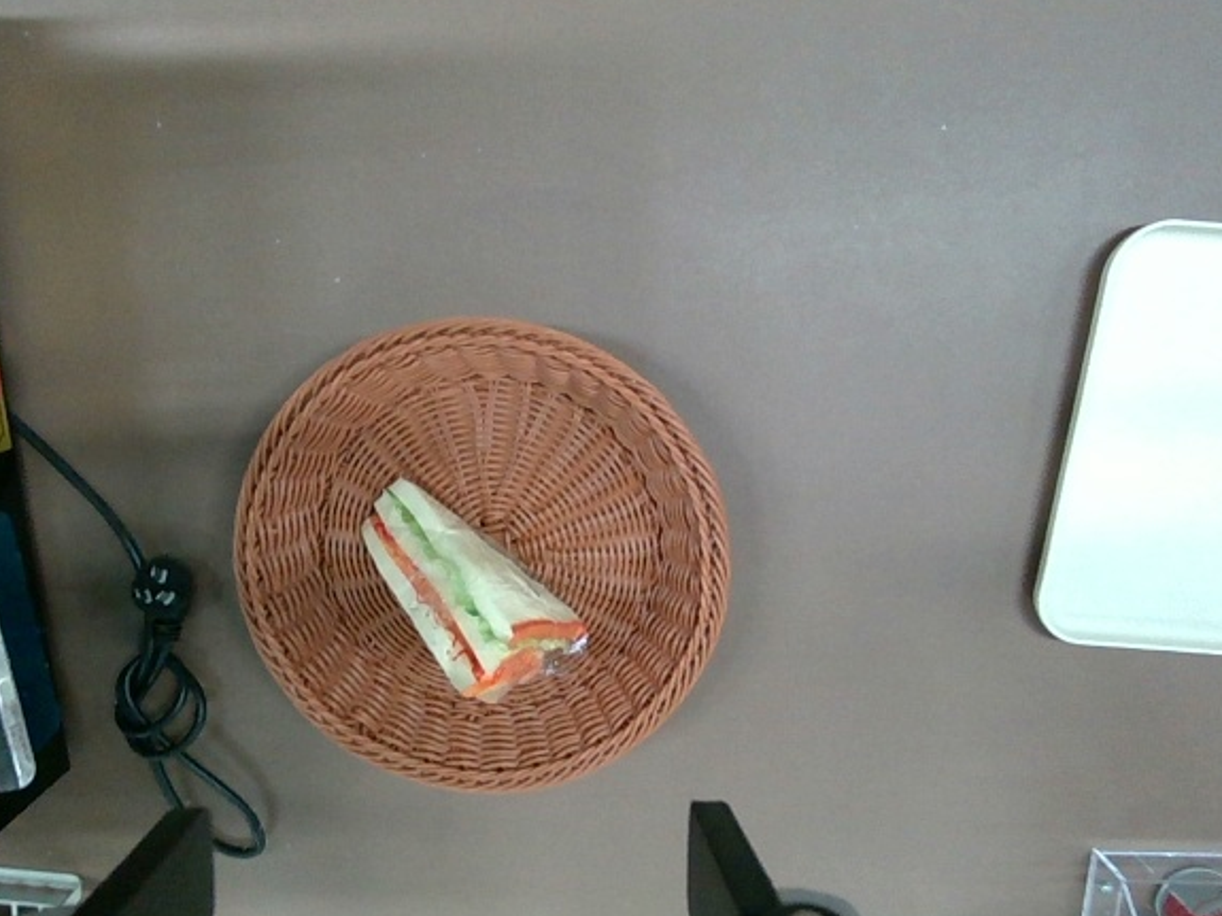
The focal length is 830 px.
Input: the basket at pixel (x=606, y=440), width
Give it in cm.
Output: around 29.4 cm
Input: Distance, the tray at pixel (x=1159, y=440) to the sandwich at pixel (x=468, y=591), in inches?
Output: around 17.2 in
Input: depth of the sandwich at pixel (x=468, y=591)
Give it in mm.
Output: around 446 mm
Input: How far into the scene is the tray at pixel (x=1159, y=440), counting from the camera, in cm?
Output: around 51.2 cm
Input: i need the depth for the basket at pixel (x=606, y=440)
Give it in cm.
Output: around 51.3 cm
